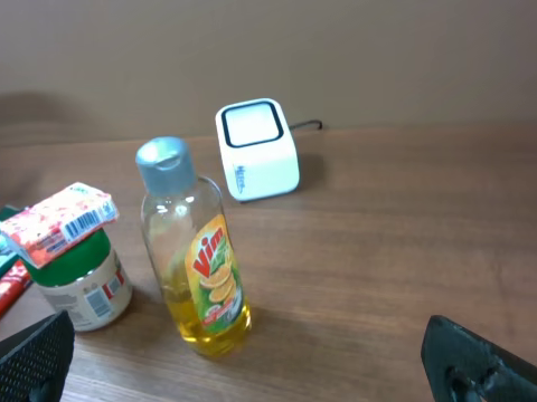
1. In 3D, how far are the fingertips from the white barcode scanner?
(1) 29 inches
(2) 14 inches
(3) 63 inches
(2)
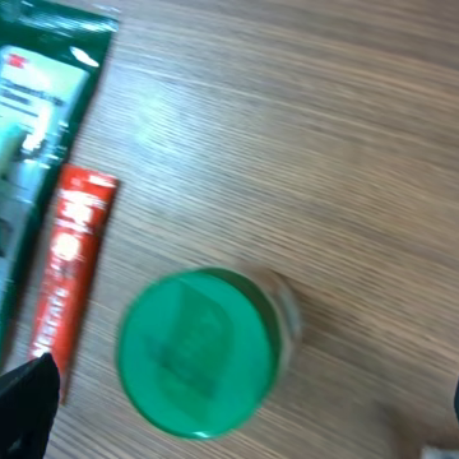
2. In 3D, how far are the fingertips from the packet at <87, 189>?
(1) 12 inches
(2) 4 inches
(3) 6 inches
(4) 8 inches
(4)
